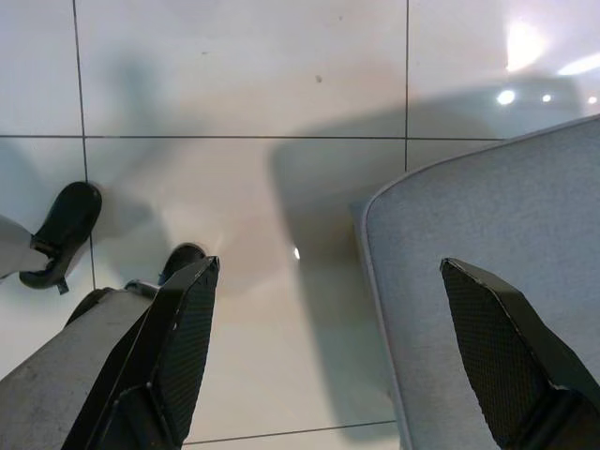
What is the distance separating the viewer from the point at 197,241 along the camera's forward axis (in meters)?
0.640

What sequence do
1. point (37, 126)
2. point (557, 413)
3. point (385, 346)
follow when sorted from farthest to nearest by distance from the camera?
point (37, 126)
point (385, 346)
point (557, 413)

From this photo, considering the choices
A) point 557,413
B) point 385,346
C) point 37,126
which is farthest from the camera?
point 37,126

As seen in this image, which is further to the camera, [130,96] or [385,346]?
[130,96]

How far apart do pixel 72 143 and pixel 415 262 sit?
55.2cm

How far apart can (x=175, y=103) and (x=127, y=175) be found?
0.462 ft

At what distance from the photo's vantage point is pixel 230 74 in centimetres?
61.5

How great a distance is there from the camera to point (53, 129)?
0.592 meters

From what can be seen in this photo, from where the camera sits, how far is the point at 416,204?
1.164ft

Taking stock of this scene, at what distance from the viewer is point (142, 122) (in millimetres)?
608

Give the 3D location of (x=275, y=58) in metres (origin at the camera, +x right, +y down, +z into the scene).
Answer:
(-0.043, -0.265, 0.621)

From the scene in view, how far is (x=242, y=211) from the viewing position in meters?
0.648

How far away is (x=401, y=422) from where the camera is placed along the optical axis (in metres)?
0.379

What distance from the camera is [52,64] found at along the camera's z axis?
22.95 inches

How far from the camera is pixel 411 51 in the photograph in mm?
663

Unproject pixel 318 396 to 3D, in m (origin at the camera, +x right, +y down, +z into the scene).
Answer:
(0.032, 0.333, 0.716)

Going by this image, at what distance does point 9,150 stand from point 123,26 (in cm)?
26.4

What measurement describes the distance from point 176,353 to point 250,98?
59.6 cm

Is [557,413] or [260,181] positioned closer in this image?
[557,413]

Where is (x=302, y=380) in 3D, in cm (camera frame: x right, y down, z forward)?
(0.2, 29.8, 70.5)

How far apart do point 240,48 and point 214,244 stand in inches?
12.79

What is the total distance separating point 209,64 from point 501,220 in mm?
488

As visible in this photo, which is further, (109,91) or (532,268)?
(109,91)
